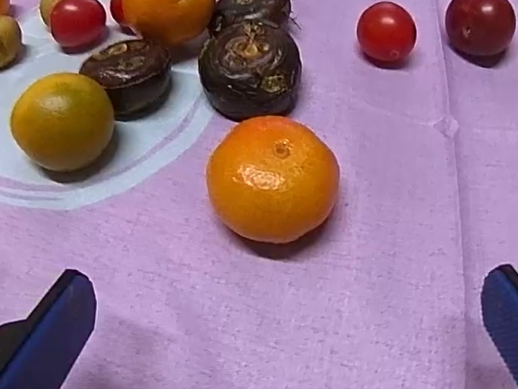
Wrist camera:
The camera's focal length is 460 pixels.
With one ping from a sonar on the camera, would it pick up the echo off the red tomato at column 385, row 32 before the one off the orange mandarin at column 272, row 179?
no
If the dark red plum were exchanged with the orange mandarin at column 272, row 179, would the dark red plum have to travel rightward in the camera's view?
no
Which side edge of the image does the red tomato at column 385, row 32 manage to be nearer to than the dark red plum, left or right?
left
Which way does the red tomato at column 385, row 32 slide in the picture if it's pulled toward the orange mandarin at column 272, row 179, right or left?
left
Dragging both straight at the camera, does the orange mandarin at column 272, row 179 reach it before the red tomato at column 385, row 32?
yes
